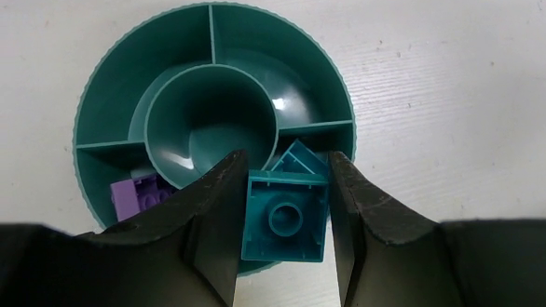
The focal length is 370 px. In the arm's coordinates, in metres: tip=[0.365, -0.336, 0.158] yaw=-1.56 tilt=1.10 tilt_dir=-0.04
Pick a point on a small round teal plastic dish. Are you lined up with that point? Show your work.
Small round teal plastic dish: at (208, 81)
Where the gripper would land, going straight down: (274, 176)
Offset right in the picture ~ -0.040 m
Offset up in the picture ~ 0.043 m
Picture right, in the arm's axes = (cos(yaw), sin(yaw)) = (cos(-1.56), sin(-1.56)) = (0.011, -1.000)
Picture up, in the arm's axes = (-sin(yaw), cos(yaw)) = (1.000, 0.011)
Move = offset right * picture right + offset up * picture up = -0.040 * (0.011, -1.000) + 0.043 * (1.000, 0.011) = (0.043, 0.040) m
Goal = tip + move = (0.365, -0.336) + (0.043, 0.040) = (0.408, -0.296) m
Length of the move = sqrt(0.043**2 + 0.040**2) = 0.059 m
Lined up (within 0.02 m)? 0.059 >= 0.02, so no
